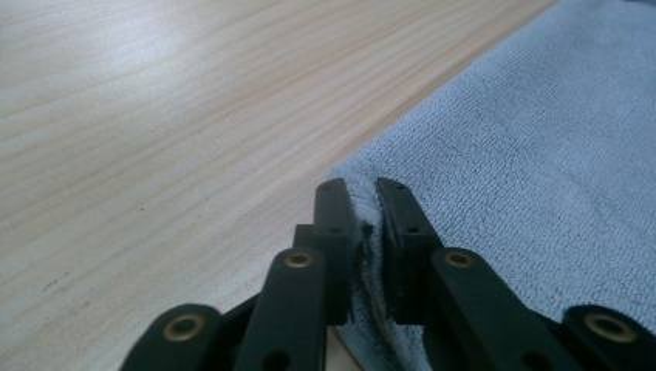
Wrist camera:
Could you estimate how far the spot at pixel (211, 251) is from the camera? Its depth is about 10.6 cm.
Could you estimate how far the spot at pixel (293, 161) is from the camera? Its depth is about 13.0 cm.
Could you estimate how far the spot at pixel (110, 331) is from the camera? Its depth is about 9.0 cm.
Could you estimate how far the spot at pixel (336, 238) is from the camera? Its depth is about 7.5 cm.
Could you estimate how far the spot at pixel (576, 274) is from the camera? Its depth is about 10.7 cm.
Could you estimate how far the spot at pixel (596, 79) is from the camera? Its depth is about 19.2 cm.
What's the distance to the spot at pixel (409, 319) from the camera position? Estimated at 7.7 cm.
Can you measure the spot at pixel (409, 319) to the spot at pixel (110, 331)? It comes to 7.9 cm.
